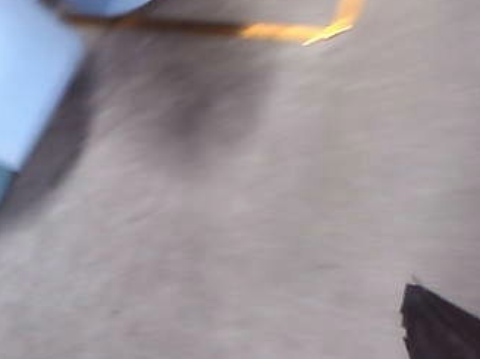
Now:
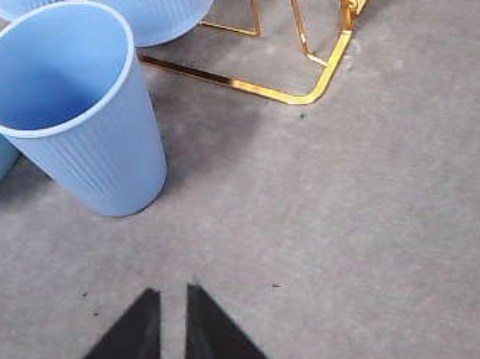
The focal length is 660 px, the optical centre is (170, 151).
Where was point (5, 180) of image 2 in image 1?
[8, 195]
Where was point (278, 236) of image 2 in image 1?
[327, 206]
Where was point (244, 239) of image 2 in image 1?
[287, 217]
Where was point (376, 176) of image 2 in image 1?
[437, 108]
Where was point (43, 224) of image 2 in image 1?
[58, 238]
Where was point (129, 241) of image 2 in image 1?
[155, 241]
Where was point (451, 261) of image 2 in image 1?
out of view
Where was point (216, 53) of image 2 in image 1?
out of view
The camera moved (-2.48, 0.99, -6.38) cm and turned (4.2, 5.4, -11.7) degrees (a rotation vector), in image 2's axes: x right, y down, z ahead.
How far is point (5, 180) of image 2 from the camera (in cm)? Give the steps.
Same point in image 1: (8, 195)
Lens distortion: small
With the camera's turn undone = (8, 195) rotated by (-4.2, -5.4, 11.7) degrees = (-71, 204)
Shift in x = -71 - 5 = -76 px
Pixels from centre = -71 - 170 = -241 px
Depth = (focal length × move right - pixels from centre × move ahead) / shift = (660 × (-2.48) - (-241) × (-6.38)) / (-76) = (-1636.8 - 1537.58) / (-76) = -3174.38 / (-76) = 41.8 cm
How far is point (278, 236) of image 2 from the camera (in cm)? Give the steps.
Same point in image 1: (327, 206)
Lens distortion: small
With the camera's turn undone = (327, 206) rotated by (-4.2, -5.4, 11.7) degrees = (245, 278)
Shift in y = 278 - 236 = 42 px
Pixels from centre = 278 - 151 = 127 px
Depth = (focal length × move down - pixels from centre × move ahead) / shift = (660 × 0.99 - 127 × (-6.38)) / 42 = (653.4 - (-810.26)) / 42 = 1463.66 / 42 = 34.8 cm
